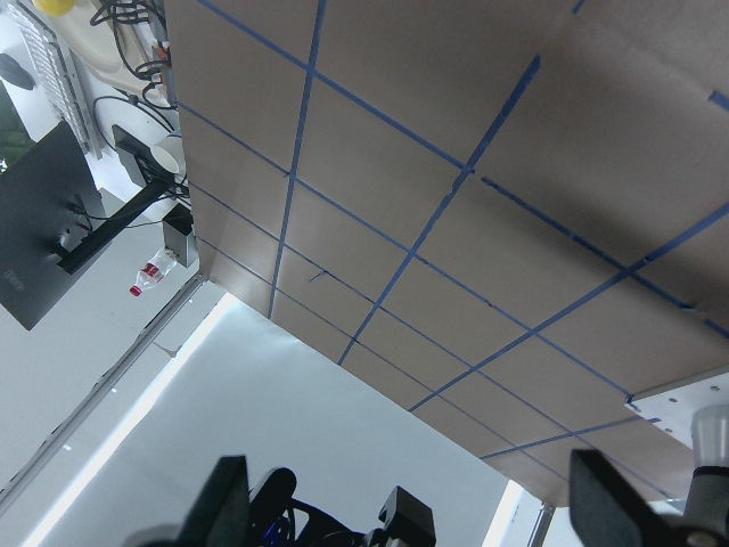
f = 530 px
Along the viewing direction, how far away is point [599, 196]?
That's 0.599 metres.
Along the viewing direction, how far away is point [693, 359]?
That's 0.729 metres.
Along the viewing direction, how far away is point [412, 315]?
That's 1.043 metres.
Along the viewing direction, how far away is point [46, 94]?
That's 1.222 metres.
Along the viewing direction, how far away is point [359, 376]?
That's 1.459 metres.
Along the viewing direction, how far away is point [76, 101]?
That's 1.203 metres.
